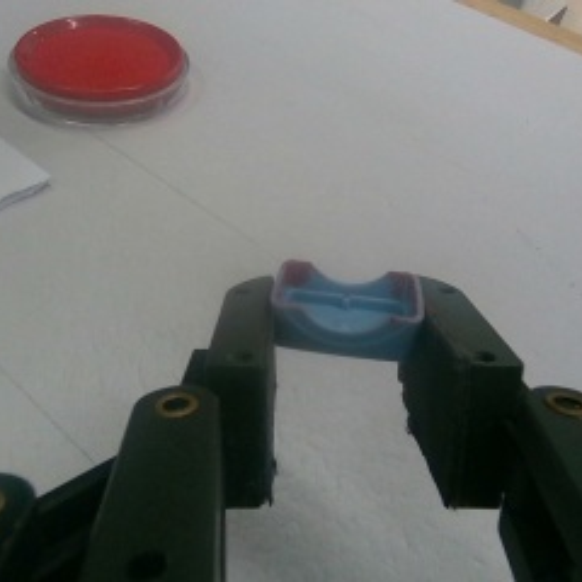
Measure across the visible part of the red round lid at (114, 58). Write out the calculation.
Actual size ≈ 7.5 cm
Edges: (13, 58), (185, 58)
Size in pixels = 185 − 13 = 172 px
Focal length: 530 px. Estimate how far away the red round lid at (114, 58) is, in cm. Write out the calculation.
Depth = focal length × actual size ÷ size in pixels = 530 × 7.5 ÷ 172 = 23.1 cm
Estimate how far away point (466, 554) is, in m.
0.136
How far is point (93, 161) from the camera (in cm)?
21.6
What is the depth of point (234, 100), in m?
0.259
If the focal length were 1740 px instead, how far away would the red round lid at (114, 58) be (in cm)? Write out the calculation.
Depth = focal length × actual size ÷ size in pixels = 1740 × 7.5 ÷ 172 = 75.9 cm
